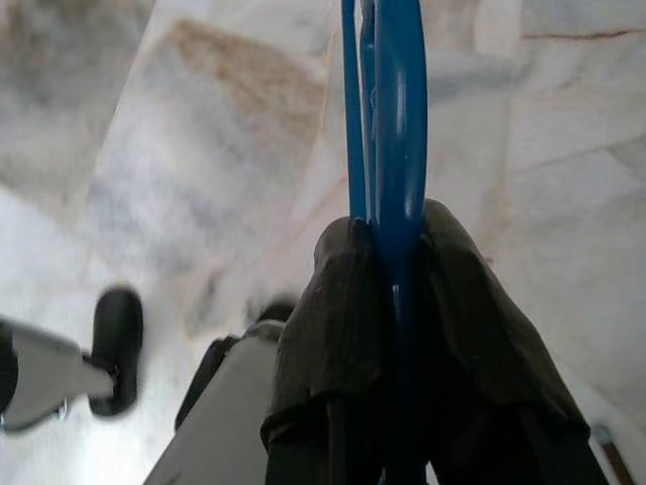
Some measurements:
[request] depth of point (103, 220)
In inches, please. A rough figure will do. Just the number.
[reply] 25
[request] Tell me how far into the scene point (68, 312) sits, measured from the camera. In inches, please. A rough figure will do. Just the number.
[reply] 24
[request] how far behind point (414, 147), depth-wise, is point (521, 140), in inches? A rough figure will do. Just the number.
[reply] 24
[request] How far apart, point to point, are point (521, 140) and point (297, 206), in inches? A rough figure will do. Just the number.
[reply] 15
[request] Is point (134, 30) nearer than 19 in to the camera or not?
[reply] No.
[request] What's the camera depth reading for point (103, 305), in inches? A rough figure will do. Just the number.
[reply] 24
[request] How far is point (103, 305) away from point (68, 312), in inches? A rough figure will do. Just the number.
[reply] 2
